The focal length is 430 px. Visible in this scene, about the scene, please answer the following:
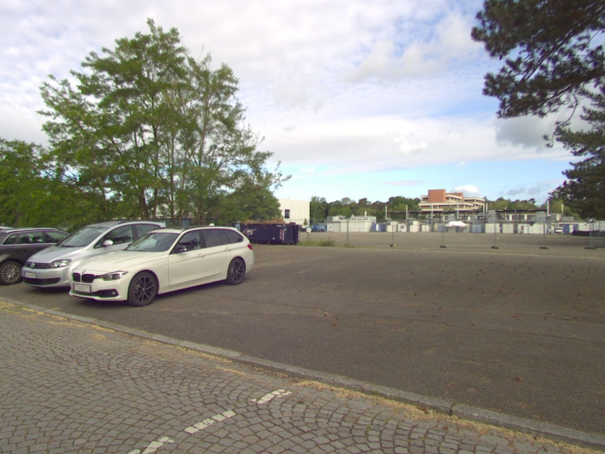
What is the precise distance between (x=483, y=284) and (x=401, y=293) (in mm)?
2310

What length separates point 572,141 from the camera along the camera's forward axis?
136ft

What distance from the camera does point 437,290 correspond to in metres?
9.69

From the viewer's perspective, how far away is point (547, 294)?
29.5 ft

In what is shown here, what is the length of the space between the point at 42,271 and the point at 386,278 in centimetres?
816

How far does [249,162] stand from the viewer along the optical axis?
22988 millimetres

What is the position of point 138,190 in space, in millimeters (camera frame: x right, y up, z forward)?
(-6441, 1384, 16385)

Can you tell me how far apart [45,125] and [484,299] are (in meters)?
16.8

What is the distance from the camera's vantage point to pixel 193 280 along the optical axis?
913 cm

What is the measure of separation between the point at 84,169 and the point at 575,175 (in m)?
39.2

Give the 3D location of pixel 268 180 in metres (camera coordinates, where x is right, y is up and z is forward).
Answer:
(-1.67, 2.21, 20.99)

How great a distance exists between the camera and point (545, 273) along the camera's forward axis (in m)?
12.1

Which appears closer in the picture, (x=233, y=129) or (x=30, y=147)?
(x=30, y=147)

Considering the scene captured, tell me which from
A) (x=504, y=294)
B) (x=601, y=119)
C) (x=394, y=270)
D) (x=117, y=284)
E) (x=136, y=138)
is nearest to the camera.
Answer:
(x=117, y=284)

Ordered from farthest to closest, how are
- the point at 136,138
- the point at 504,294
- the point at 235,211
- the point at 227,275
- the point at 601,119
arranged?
1. the point at 601,119
2. the point at 235,211
3. the point at 136,138
4. the point at 227,275
5. the point at 504,294

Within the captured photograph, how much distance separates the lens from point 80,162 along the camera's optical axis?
1494cm

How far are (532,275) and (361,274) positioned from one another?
4277 mm

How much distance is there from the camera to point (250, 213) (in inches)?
940

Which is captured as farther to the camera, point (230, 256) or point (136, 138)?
point (136, 138)

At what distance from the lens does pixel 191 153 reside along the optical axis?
69.7 feet

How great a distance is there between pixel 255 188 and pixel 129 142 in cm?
616

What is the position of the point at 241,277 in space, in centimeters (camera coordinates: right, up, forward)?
(-151, -121, 1057)

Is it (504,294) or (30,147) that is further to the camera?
(30,147)
